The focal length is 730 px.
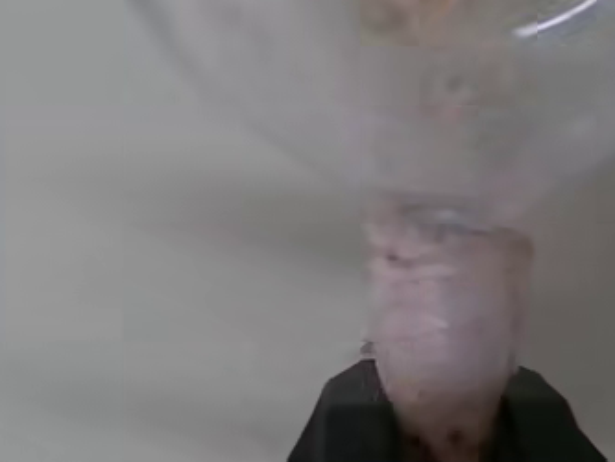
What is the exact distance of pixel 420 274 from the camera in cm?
6.9

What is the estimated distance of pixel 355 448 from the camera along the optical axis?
66 millimetres

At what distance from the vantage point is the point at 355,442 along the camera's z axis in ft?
0.22

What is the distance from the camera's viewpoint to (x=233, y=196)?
0.367 ft

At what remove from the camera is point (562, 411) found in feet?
0.23

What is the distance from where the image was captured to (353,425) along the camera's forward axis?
0.224 feet

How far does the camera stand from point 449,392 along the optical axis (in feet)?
0.23
